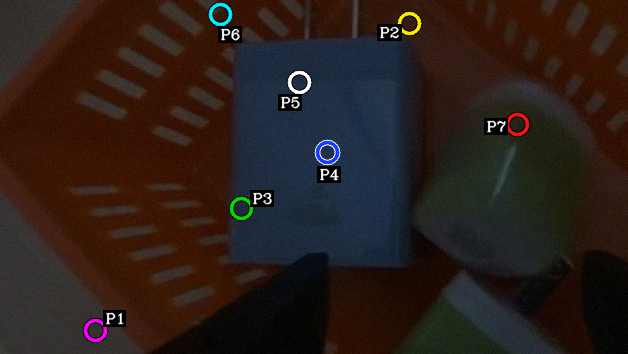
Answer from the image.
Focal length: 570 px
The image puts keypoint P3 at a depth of 5.4 inches.
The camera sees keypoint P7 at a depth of 4.7 inches.
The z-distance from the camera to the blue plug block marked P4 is 5.2 inches.
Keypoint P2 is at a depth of 6.3 inches.
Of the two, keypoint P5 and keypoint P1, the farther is keypoint P1.
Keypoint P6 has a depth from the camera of 5.6 inches.
